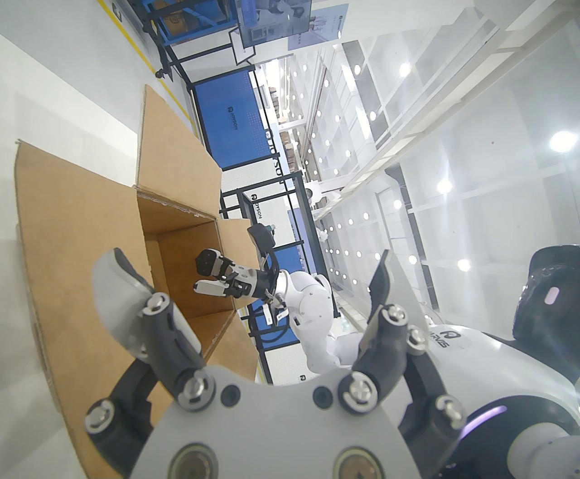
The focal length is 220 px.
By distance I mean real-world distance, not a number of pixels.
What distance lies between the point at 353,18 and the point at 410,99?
2046 mm

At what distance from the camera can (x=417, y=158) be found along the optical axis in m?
4.483

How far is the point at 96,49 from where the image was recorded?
4.450 ft

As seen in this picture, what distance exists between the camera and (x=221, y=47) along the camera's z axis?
2.699 metres

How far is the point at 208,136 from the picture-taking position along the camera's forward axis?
346.5cm

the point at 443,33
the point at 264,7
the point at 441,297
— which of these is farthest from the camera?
the point at 441,297

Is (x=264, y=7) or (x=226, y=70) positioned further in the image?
(x=226, y=70)

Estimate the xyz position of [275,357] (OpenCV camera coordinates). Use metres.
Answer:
(-0.029, 1.800, 3.395)

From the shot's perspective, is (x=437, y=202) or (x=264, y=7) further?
(x=437, y=202)

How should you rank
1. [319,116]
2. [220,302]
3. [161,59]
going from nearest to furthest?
[220,302] → [161,59] → [319,116]

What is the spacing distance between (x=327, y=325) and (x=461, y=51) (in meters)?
5.055

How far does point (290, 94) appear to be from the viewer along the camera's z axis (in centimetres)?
539.4

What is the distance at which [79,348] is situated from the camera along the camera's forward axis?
126mm

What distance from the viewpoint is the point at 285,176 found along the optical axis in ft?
3.781

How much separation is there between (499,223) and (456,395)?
15.720ft

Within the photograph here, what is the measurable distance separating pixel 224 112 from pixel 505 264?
5.424 metres

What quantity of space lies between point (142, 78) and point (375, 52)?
4448mm

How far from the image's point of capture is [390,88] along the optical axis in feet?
13.969

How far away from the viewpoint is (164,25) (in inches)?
88.96

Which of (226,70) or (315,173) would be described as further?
(315,173)

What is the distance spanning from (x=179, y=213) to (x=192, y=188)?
1.93 inches

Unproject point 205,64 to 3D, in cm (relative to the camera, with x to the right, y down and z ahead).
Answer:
(-107.2, -266.6, 309.4)

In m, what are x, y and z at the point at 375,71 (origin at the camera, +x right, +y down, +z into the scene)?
(1.998, -3.492, 4.211)
